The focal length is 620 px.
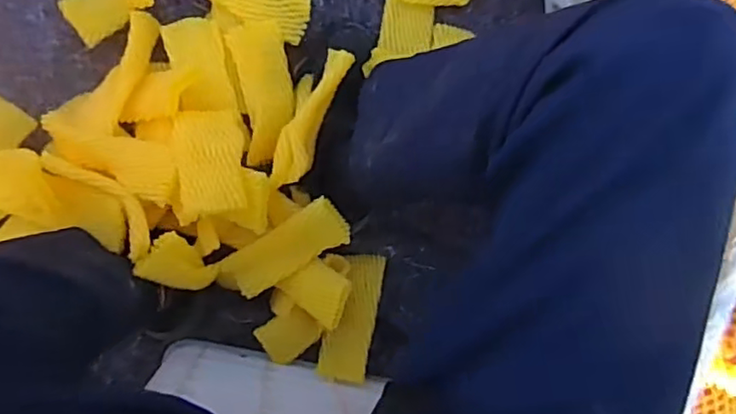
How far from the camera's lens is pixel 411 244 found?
2.745 ft

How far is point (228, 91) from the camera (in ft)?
2.423

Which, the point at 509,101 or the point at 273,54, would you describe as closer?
the point at 509,101

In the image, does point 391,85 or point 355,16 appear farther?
point 355,16

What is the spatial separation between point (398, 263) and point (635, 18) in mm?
527

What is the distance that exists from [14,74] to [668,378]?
0.800m

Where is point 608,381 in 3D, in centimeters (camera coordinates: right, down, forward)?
(15.4, 11.2, 39.7)

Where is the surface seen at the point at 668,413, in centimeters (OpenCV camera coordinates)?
(20.5, 14.1, 42.2)

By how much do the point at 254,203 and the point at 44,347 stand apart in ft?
0.816

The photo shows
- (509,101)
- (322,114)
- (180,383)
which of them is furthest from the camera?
(322,114)

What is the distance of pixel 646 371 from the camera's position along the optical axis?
0.402 m

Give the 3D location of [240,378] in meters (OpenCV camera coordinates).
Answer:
(-0.142, 0.192, 0.692)

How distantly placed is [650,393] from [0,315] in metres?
0.453

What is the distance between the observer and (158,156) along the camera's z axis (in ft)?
2.185

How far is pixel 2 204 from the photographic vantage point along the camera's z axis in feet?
2.443

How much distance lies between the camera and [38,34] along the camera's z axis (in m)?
0.777

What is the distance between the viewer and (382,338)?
828 mm

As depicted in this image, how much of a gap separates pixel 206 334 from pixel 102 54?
0.387 meters

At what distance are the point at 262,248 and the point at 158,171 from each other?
6.04 inches

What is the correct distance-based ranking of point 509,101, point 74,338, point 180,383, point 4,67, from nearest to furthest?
point 509,101, point 74,338, point 180,383, point 4,67

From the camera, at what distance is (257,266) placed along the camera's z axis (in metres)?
0.753

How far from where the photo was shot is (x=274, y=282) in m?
0.757

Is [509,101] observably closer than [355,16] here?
Yes
